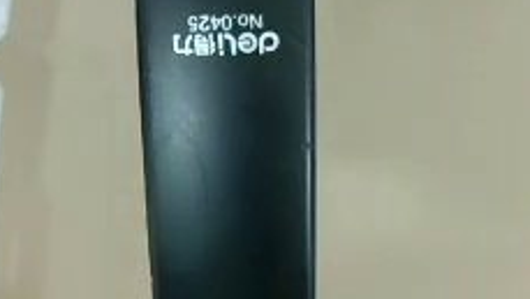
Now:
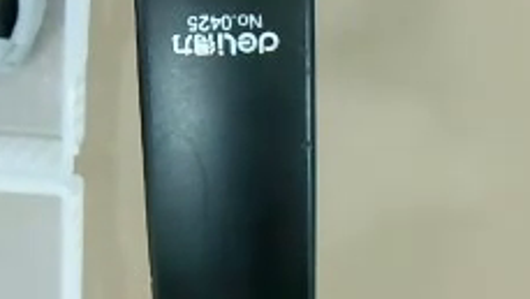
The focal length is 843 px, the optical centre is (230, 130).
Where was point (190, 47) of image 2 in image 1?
moved
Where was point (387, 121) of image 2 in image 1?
[440, 54]
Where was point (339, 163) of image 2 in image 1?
[364, 105]
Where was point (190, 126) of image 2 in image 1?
moved
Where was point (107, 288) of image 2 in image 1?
[24, 244]
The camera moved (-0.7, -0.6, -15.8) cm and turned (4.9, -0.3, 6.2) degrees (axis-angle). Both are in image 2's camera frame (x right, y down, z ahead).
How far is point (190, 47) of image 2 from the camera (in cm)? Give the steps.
In image 1: it moved, so can't triangulate
Depth ≈ 11.5 cm
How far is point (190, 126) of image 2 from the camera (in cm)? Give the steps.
In image 1: it moved, so can't triangulate
Depth ≈ 11.7 cm
